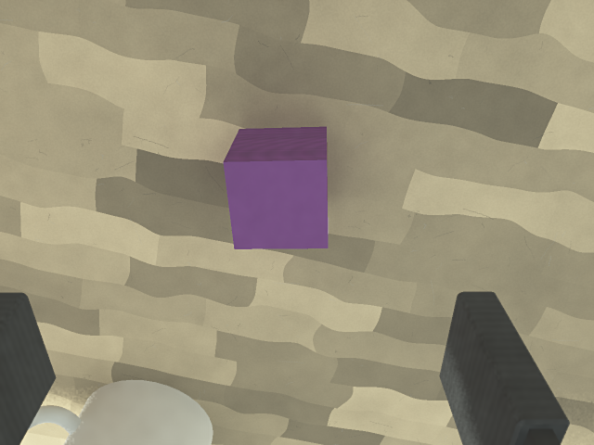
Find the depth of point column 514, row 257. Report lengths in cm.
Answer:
25.6 cm
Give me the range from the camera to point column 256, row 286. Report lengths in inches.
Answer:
10.8 in
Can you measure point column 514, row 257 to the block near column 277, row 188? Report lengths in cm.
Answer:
14.0 cm
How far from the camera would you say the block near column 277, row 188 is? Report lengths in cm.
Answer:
19.7 cm
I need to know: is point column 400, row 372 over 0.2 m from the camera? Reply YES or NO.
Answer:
YES
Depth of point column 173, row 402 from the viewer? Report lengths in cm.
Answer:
31.1 cm
